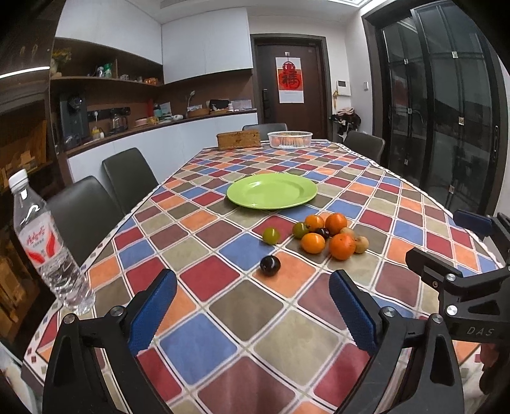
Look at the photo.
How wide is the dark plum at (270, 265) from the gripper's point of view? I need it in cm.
3.0 cm

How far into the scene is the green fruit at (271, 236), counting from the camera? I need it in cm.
30.7 cm

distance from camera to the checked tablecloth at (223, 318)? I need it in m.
0.202 m

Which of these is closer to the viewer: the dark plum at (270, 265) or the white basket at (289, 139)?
the dark plum

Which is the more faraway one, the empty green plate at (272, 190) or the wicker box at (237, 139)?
the wicker box

